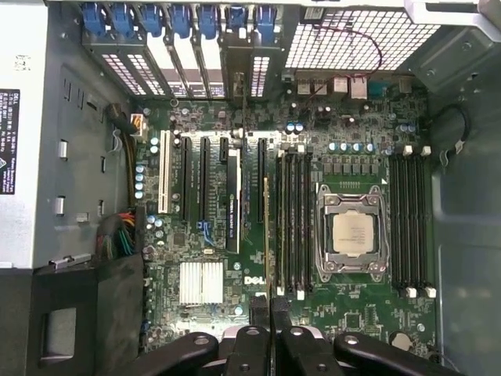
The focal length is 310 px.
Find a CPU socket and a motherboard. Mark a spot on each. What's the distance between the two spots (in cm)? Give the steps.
CPU socket: pixel (350, 221), depth ≈ 32.5 cm
Motherboard: pixel (291, 197), depth ≈ 33.2 cm
Gap across the image ≈ 6.6 cm
Depth gap = 33.2 - 32.5 = 0.7 cm
Straight-line distance = √(gap across the image² + depth gap²) = √(6.6² + 0.7²) = 6.6 cm
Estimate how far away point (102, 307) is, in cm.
21.6
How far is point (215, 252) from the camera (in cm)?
32.6
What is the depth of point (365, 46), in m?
0.264
